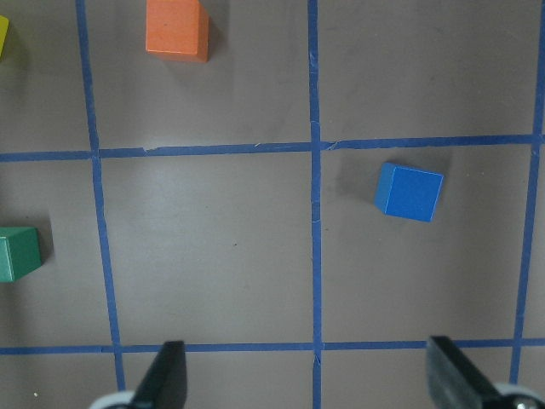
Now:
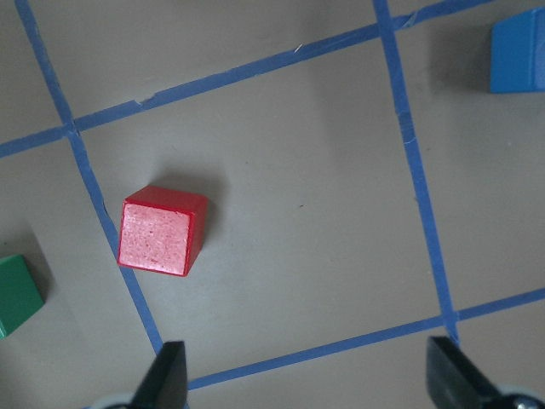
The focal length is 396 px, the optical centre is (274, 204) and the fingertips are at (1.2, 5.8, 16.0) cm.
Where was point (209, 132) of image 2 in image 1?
[187, 181]
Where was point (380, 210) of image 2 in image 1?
[286, 260]
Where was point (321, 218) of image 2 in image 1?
[246, 256]
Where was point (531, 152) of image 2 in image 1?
[392, 248]
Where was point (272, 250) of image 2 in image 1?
[209, 269]
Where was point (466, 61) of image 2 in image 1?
[362, 180]
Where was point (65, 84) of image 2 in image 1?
[100, 126]
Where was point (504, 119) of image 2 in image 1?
[379, 223]
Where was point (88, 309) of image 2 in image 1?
[71, 277]
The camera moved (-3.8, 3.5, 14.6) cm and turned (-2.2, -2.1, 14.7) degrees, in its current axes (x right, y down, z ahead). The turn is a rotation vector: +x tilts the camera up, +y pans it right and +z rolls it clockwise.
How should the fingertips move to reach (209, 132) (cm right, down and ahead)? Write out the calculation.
Match in image 1: (187, 181)
Lens distortion: small
Without the rotation = (187, 181) rotated by (2.2, 2.1, -14.7) degrees = (197, 187)
Shift in y = 187 - 132 = 55 px
Pixels from centre = 187 - 204 = -17 px
Depth = (focal length · move down - pixels from centre · move ahead) / shift = (396 · 3.5 - (-17) · 14.6) / 55 = (1386 - (-248.2)) / 55 = 1634.2 / 55 = 29.7 cm
Right of the camera = (x - centre x) · depth / focal length = (209 - 274) · 29.7 / 396 = -4.9 cm
Down from the camera = (y - centre y) · depth / focal length = (132 - 204) · 29.7 / 396 = -5.4 cm
Offset = (right, down, depth) - fingertips = (-4.9, -5.4, 29.7) - (1.2, 5.8, 16.0) = (-6.1, -11.2, 13.7) cm
Between the fingers? no
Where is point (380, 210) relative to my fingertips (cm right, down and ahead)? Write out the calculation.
Match in image 1: (286, 260)
Lens distortion: small
Without the rotation = (286, 260) rotated by (2.2, 2.1, -14.7) degrees = (312, 238)
Shift in x = 312 - 380 = -68 px
Pixels from centre = 312 - 274 = 38 px
Depth = (focal length · move right - pixels from centre · move ahead) / shift = (396 · (-3.8) - 38 · 14.6) / (-68) = (-1504.8 - 554.8) / (-68) = -2059.6 / (-68) = 30.3 cm
Right of the camera = (x - centre x) · depth / focal length = (380 - 274) · 30.3 / 396 = 8.1 cm
Down from the camera = (y - centre y) · depth / focal length = (210 - 204) · 30.3 / 396 = 0.5 cm
Offset = (right, down, depth) - fingertips = (8.1, 0.5, 30.3) - (1.2, 5.8, 16.0) = (6.9, -5.3, 14.3) cm
Between the fingers? no
